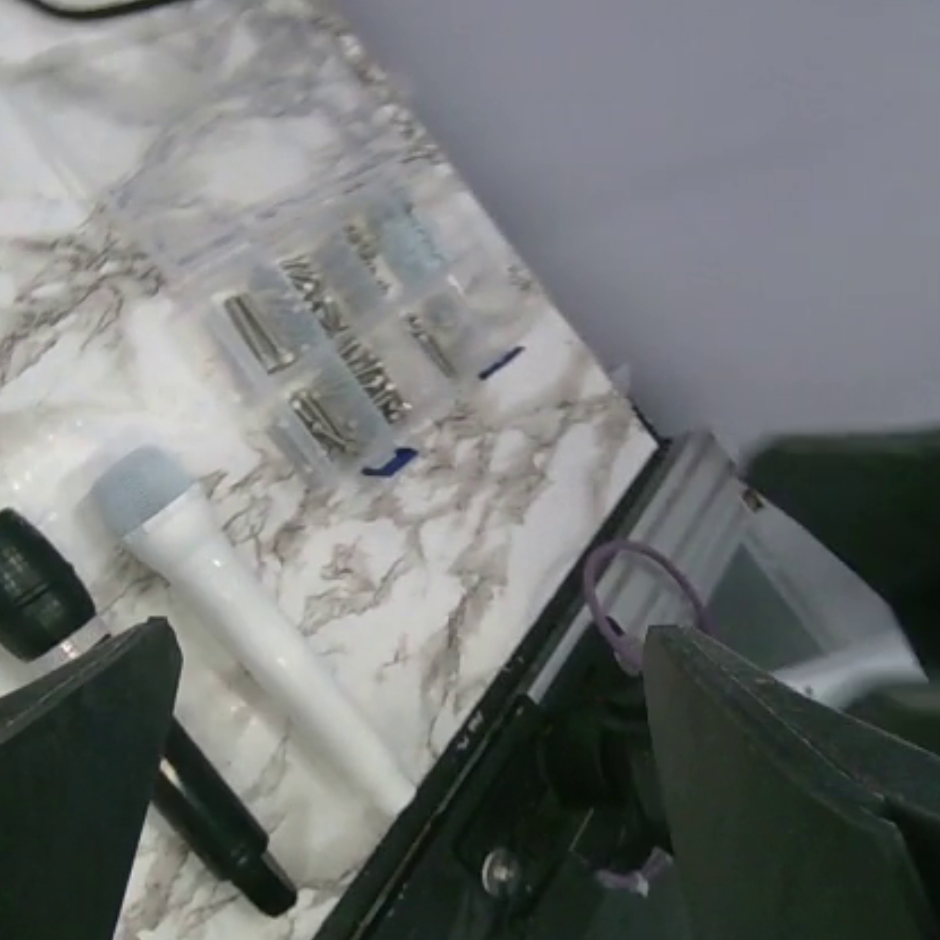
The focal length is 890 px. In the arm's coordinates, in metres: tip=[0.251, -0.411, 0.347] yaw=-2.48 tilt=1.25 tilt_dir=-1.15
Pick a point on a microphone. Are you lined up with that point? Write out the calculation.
Microphone: at (148, 501)
Going straight down, the gripper lands at: (35, 750)
Gap right in the picture ~ 0.026 m
Gap up in the picture ~ 0.112 m
Picture right, in the arm's axes = (cos(yaw), sin(yaw)) = (cos(-2.48), sin(-2.48)) = (-0.789, -0.614)
Picture up, in the arm's axes = (-sin(yaw), cos(yaw)) = (0.614, -0.789)
Move = gap right * picture right + gap up * picture up = 0.026 * (-0.789, -0.614) + 0.112 * (0.614, -0.789) = (0.048, -0.104) m
New position = tip + move = (0.251, -0.411) + (0.048, -0.104) = (0.299, -0.515) m
Length of the move = sqrt(0.048**2 + (-0.104)**2) = 0.115 m
Lined up (within 0.02 m)? 0.115 >= 0.02, so no
